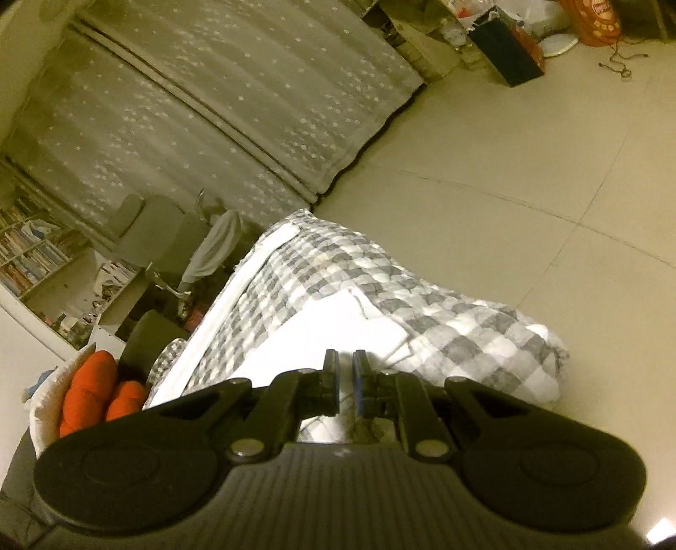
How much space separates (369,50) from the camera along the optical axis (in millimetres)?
1590

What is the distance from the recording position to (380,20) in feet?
4.913

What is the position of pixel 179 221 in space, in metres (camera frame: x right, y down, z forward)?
(-0.956, -0.359, 1.708)

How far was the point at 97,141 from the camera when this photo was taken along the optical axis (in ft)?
4.794

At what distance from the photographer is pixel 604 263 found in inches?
15.44

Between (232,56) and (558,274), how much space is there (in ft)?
6.428

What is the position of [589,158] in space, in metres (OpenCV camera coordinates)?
(0.576, -0.280, 0.506)

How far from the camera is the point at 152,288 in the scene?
1700mm

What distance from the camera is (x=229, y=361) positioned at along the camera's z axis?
28.5cm

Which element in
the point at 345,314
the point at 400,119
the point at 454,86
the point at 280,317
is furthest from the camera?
the point at 400,119

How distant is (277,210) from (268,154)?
35.7 centimetres

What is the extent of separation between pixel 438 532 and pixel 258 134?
193.4 cm

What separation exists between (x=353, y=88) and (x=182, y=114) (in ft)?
3.481

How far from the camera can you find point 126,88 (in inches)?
53.55

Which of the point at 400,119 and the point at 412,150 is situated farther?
the point at 400,119

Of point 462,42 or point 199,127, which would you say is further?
point 199,127

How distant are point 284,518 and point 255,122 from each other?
1949mm

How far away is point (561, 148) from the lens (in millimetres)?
596

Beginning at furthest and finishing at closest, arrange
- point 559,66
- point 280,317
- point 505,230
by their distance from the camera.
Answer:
1. point 559,66
2. point 505,230
3. point 280,317

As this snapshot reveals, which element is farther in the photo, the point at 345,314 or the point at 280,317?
the point at 280,317

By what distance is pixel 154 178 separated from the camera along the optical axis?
1673 millimetres

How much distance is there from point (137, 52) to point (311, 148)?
1.368 metres

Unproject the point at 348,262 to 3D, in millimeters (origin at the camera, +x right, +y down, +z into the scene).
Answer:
(9, -15, 262)
